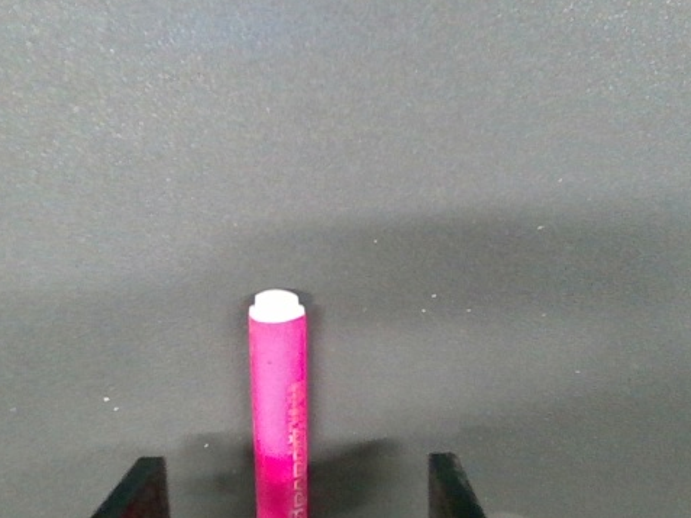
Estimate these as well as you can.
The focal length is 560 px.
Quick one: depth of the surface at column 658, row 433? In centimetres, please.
around 17.1 centimetres
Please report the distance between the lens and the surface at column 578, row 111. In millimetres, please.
around 153 millimetres
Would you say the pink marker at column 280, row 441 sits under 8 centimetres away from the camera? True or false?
false
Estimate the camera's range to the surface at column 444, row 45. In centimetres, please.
around 14.9 centimetres
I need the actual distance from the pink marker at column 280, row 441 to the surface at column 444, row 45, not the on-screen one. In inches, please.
around 4.4 inches
